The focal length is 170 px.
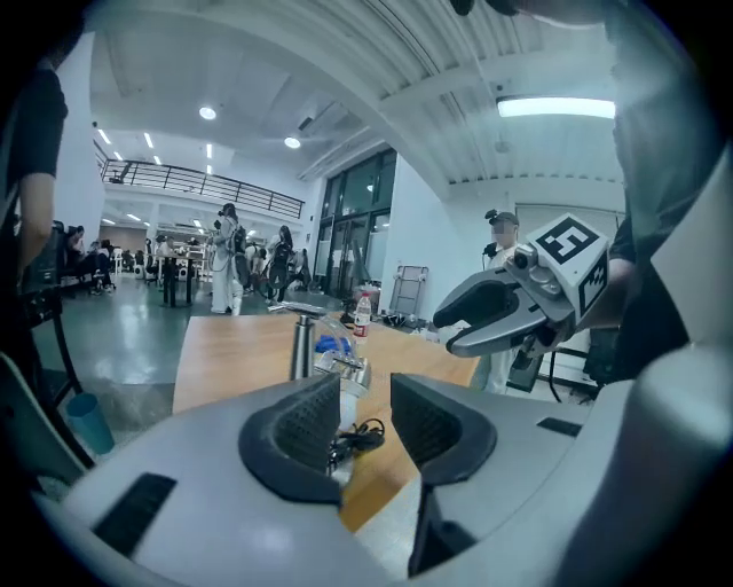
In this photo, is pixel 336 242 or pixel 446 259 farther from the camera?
pixel 336 242

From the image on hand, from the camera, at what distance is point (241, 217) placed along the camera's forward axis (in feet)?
15.629

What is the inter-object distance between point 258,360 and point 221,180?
6.685 metres

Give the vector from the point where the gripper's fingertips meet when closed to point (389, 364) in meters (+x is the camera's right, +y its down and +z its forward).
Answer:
(0.079, 0.214, 0.501)

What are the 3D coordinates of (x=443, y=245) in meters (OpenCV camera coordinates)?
(1.378, -0.825, 2.878)

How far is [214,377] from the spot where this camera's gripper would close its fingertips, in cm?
48.5

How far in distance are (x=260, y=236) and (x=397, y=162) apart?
4.993 m

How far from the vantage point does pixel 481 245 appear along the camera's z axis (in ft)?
8.054

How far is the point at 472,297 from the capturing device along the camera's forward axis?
0.652ft

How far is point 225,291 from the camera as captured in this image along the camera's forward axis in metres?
1.972

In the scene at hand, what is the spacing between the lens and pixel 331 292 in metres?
5.452

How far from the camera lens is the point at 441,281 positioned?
2.887m

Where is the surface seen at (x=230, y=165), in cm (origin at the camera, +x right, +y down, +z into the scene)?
(-438.2, -409.1, 396.1)

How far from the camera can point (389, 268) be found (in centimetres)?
364.1

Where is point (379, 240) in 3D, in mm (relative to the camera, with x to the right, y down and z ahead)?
(338, -1337, 4326)

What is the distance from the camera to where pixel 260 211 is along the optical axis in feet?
16.781

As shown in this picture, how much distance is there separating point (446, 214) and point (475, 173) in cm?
87.7

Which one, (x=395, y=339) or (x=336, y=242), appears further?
(x=336, y=242)

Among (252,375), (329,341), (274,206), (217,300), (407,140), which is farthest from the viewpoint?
(274,206)

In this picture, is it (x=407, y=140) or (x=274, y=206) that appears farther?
(x=274, y=206)

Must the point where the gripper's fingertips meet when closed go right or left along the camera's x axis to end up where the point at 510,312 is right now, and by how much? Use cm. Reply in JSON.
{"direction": "right", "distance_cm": 13.8}

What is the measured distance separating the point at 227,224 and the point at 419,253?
3143mm

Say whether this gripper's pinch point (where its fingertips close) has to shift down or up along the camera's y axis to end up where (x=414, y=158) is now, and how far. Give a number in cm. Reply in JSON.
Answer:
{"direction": "up", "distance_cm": 179.5}

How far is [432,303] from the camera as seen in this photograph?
2.972 meters

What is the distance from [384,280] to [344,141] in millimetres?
4198

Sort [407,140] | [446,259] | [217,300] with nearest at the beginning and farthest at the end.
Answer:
[407,140] < [217,300] < [446,259]

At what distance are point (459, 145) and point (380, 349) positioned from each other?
2.633 metres
